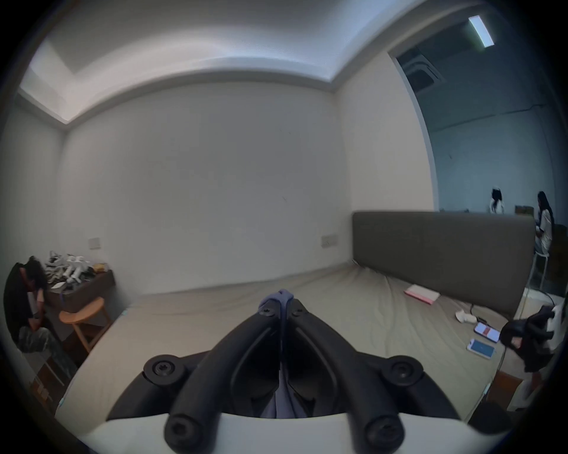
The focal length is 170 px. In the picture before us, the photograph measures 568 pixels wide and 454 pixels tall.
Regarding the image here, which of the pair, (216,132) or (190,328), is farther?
(216,132)

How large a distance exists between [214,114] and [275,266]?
4.530ft

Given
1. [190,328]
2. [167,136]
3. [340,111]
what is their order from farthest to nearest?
1. [340,111]
2. [167,136]
3. [190,328]

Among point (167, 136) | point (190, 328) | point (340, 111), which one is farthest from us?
point (340, 111)

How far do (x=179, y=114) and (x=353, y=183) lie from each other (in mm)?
1698

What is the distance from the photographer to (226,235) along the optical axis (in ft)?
4.04

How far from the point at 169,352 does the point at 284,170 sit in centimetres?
142.5

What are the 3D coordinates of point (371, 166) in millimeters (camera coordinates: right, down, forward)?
(734, -516, 1236)

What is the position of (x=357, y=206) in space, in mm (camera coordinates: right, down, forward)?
(686, -203, 1479)

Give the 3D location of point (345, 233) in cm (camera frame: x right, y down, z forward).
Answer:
(58.5, 5.1, 154.2)

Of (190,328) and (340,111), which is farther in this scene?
(340,111)

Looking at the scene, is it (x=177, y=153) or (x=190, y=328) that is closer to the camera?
(x=190, y=328)

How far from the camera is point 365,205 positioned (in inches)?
54.25

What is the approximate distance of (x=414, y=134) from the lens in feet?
2.53

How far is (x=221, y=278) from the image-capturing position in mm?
1237

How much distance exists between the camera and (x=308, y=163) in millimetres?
1388

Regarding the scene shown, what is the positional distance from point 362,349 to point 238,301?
2.579ft

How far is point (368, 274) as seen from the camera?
47.61 inches

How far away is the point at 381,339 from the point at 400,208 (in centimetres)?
89.5

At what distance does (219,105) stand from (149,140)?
2.172 ft

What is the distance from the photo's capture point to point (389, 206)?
112.6 centimetres

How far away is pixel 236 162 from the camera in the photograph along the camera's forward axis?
3.978ft

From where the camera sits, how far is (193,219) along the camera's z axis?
1147 millimetres
